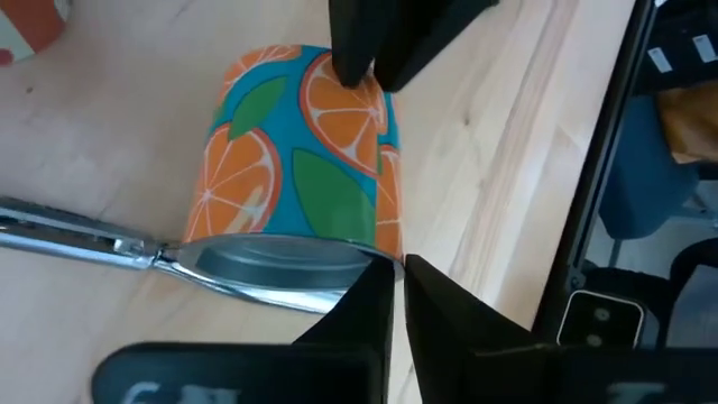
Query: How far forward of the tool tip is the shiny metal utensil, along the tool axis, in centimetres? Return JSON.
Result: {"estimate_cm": 0.7}
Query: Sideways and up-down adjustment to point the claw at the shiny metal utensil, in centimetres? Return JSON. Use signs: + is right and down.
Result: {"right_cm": -11.2, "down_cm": -1.0}
